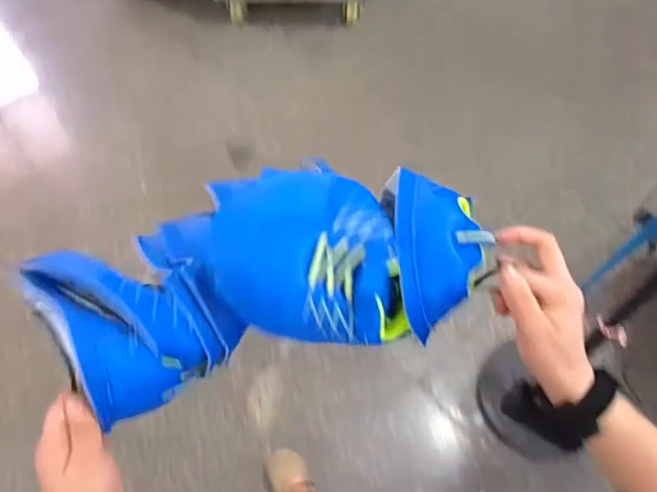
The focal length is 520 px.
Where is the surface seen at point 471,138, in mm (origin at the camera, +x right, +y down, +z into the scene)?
(557, -416, 1986)

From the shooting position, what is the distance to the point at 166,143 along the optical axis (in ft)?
6.287

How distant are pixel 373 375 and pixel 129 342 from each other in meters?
1.080

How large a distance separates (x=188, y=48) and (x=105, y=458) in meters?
2.216

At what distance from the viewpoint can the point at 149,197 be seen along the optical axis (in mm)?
1810

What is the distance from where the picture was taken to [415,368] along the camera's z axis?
140.8 cm

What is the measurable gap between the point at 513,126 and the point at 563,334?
1.828 m

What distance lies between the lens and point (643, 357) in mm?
1374

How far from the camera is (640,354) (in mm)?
1378

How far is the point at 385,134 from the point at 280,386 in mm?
1072

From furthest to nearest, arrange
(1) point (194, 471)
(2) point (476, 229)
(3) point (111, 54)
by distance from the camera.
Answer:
(3) point (111, 54)
(1) point (194, 471)
(2) point (476, 229)

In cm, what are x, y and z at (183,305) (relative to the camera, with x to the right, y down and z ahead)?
(-12.0, 5.0, 43.4)

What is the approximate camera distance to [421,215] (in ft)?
1.420

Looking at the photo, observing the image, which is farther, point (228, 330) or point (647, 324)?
point (647, 324)

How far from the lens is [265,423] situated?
139.2 centimetres

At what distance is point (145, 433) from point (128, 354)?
1.108 metres

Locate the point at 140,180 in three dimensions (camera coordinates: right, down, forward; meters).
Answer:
(-0.653, -0.228, 1.841)

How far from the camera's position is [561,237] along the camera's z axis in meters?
1.718

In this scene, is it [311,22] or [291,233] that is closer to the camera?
[291,233]

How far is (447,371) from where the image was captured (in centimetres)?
139.5

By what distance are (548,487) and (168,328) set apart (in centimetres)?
118.8

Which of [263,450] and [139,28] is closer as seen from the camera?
[263,450]

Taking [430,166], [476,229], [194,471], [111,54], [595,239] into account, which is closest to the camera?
[476,229]
